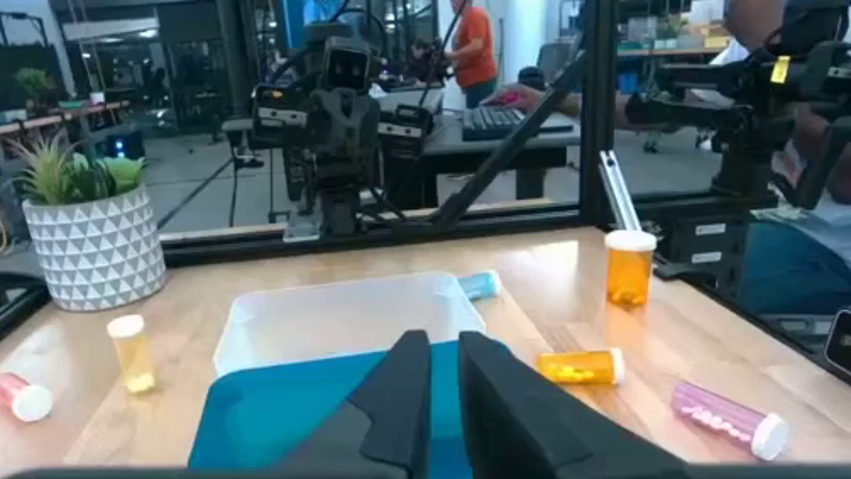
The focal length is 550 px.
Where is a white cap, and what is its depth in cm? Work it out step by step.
Position in the image: (772, 432)
Endpoints: (758, 455), (782, 419)
Apparent size = sqrt((782 - 758)^2 + (455 - 419)^2) = 43 px
Real size ≈ 2.6 cm
Depth = focal length * real size / apparent size = 550 * 2.6 / 43 = 33.3 cm
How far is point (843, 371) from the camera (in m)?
0.39
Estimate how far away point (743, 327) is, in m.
0.48
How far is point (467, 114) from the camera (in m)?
1.39
